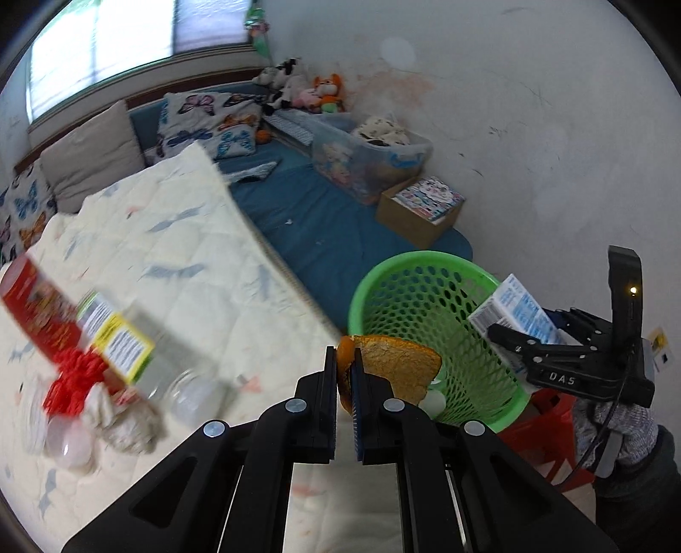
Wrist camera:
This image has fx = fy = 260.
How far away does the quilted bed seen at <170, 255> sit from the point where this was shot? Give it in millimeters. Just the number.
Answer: 268
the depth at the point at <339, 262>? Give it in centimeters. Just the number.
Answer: 72.2
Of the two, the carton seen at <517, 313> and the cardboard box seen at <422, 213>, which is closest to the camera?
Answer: carton
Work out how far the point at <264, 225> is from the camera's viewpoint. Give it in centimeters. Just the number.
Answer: 79.0
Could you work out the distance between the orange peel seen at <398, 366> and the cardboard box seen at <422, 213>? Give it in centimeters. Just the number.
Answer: 77.3
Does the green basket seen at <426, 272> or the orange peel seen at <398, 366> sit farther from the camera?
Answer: green basket
